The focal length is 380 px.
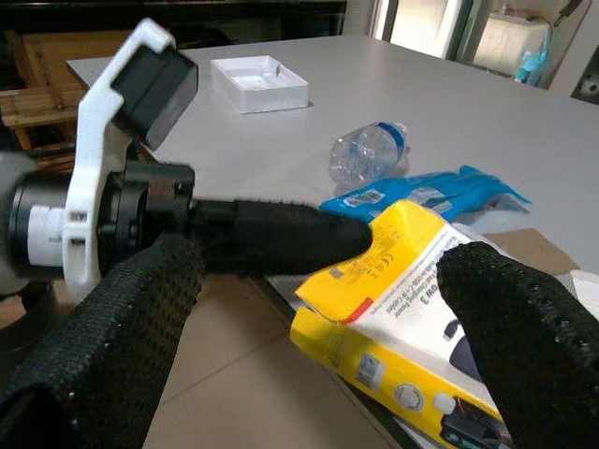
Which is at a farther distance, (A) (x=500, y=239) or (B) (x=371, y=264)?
(A) (x=500, y=239)

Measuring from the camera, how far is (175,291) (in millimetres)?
83

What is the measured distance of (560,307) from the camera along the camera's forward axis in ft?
0.211

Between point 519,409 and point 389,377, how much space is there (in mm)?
121

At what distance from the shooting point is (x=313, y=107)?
53.3cm

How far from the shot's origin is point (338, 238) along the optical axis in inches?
5.72

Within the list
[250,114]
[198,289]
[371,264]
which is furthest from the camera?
[250,114]

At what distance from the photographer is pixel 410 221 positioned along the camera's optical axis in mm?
246

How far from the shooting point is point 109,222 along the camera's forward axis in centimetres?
13.6

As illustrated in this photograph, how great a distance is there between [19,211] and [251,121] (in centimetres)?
37.3

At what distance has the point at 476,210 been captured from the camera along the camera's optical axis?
348mm

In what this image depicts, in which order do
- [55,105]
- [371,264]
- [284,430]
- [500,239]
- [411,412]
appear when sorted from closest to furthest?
[411,412], [371,264], [500,239], [284,430], [55,105]

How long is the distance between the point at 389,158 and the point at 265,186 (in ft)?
0.398

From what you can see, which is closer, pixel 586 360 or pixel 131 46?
pixel 586 360

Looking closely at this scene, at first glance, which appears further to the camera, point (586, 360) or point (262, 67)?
point (262, 67)

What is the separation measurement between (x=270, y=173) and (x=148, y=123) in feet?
0.786

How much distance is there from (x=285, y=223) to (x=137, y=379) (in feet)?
0.261

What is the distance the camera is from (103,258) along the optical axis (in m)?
0.137

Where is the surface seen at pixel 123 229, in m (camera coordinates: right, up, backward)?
(-0.061, -0.004, -0.132)

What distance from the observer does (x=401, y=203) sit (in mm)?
254

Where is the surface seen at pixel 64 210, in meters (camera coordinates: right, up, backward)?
(-0.083, 0.003, -0.134)

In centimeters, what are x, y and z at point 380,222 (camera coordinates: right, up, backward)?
(5.6, -0.2, -24.9)

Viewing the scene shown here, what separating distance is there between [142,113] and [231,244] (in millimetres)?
62
